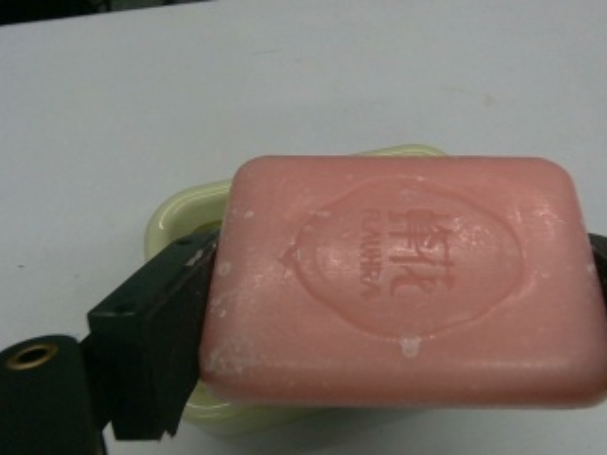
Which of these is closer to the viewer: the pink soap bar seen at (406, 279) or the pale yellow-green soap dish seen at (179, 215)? That would be the pink soap bar.
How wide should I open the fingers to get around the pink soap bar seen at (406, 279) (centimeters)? Just about 4.9 cm.
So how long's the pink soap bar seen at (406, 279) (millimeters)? It's 73 mm long.
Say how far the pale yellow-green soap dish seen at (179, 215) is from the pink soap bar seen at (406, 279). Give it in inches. About 4.2 in apart.
